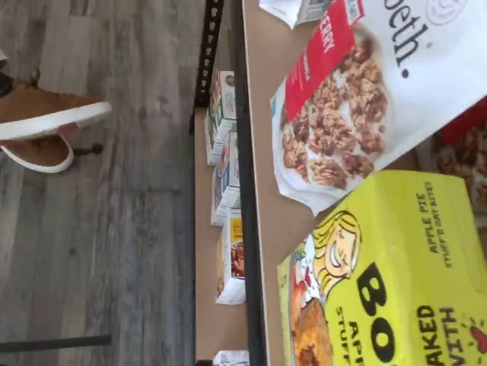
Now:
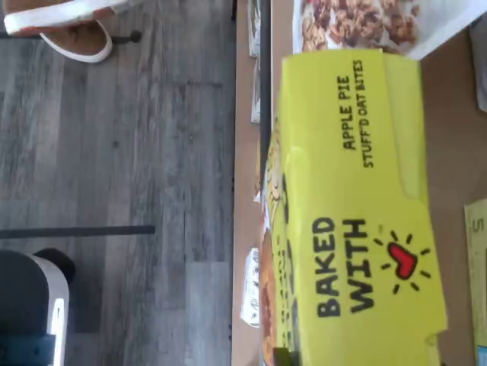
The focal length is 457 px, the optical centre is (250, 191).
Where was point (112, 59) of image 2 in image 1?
[72, 170]
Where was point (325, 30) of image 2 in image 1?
[304, 143]
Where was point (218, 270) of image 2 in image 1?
out of view
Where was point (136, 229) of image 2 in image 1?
[91, 340]
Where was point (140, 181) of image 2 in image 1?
[97, 288]
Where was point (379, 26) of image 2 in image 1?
[352, 140]
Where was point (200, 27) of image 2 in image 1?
[159, 139]
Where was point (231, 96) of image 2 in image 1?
[190, 202]
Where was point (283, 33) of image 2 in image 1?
[263, 146]
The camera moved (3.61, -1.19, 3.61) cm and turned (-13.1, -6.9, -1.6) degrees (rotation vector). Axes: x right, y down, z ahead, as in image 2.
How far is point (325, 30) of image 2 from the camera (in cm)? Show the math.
In image 1: (304, 143)
Lens distortion: small
Without the rotation = (304, 143) rotated by (13.1, 6.9, 1.6) degrees = (369, 33)
Parallax in x = 369 − 325 = 44 px
Pixels from centre = 369 − 250 = 119 px
Depth = (focal length × move right − pixels from centre × move ahead) / parallax = (457 × 3.61 − 119 × 3.61) / 44 = (1649.77 − 429.59) / 44 = 1220.18 / 44 = 27.7 cm
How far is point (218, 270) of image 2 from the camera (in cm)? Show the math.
In image 1: out of view, so can't triangulate
Depth ≈ 100.9 cm
